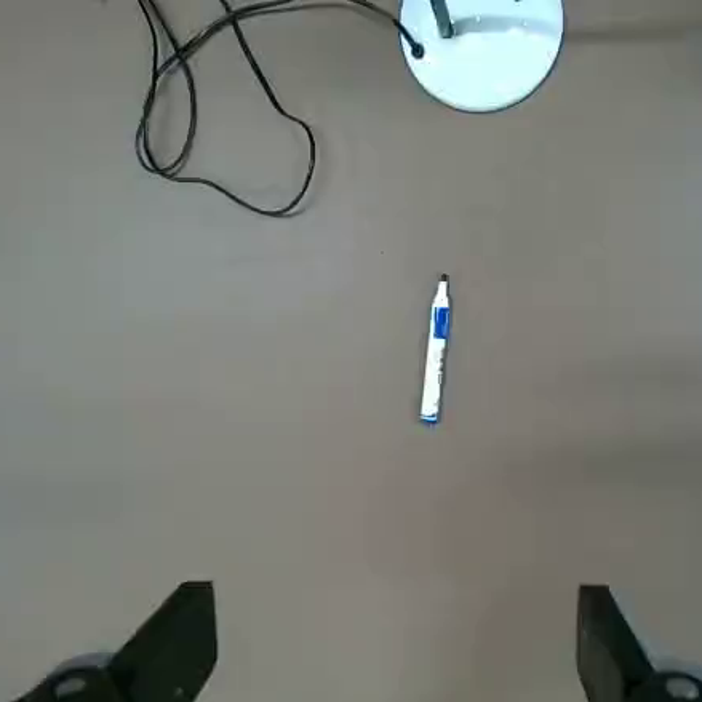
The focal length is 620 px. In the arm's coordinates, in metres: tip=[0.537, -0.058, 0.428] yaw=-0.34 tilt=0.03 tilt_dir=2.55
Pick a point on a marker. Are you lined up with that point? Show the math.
Marker: at (442, 307)
Going straight down, the gripper lands at: (445, 392)
Error right in the picture ≈ -0.002 m
Error up in the picture ≈ 0.078 m
Picture right, in the arm's axes = (cos(yaw), sin(yaw)) = (cos(-0.34), sin(-0.34)) = (0.943, -0.333)
Picture up, in the arm's axes = (-sin(yaw), cos(yaw)) = (0.333, 0.943)
Move = error right · picture right + error up · picture up = -0.002 · (0.943, -0.333) + 0.078 · (0.333, 0.943) = (0.024, 0.074) m
Target = tip + move = (0.537, -0.058) + (0.024, 0.074) = (0.561, 0.016) m
Distance to move = √(0.024² + 0.074²) = 0.078 m
Lined up (within 0.02 m)? 0.078 ≥ 0.02, so no
